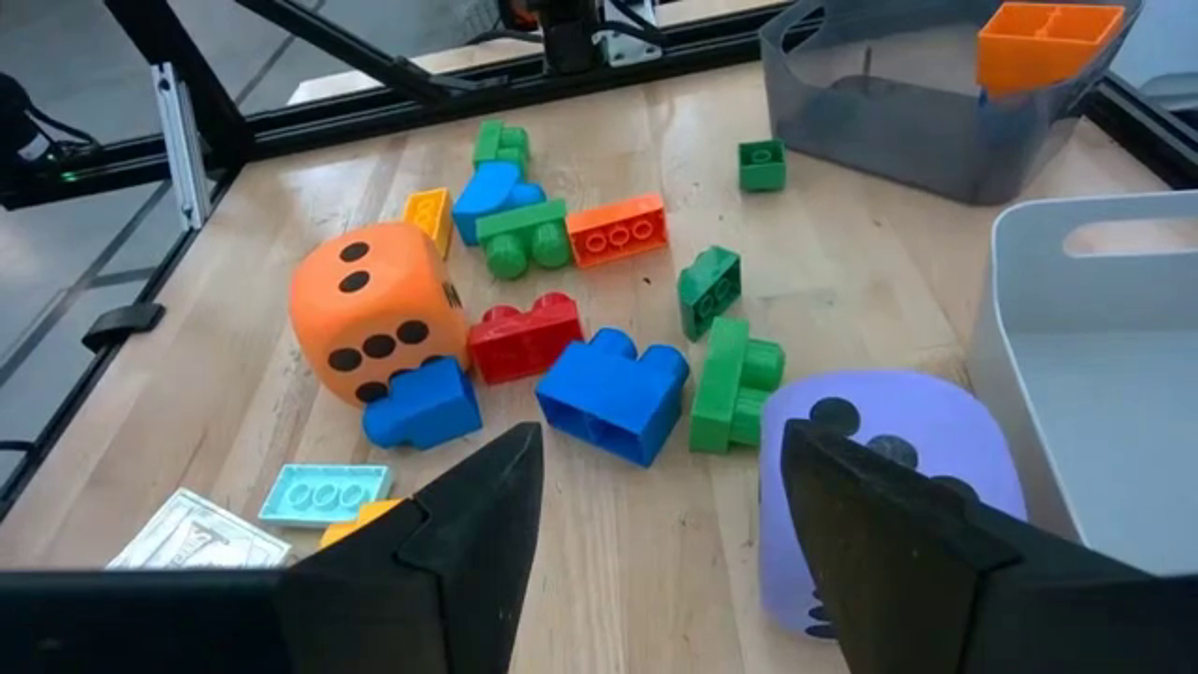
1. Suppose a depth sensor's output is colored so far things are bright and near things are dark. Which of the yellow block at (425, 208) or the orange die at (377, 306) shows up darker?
the orange die
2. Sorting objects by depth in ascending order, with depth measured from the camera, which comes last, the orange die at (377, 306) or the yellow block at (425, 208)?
the yellow block
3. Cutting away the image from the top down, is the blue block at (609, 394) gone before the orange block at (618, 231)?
no
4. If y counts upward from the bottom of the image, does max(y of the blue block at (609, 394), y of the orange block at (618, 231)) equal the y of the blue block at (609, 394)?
no
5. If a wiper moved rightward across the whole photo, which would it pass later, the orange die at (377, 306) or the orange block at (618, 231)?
the orange block
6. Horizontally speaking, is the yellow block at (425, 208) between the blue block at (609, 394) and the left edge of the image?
yes
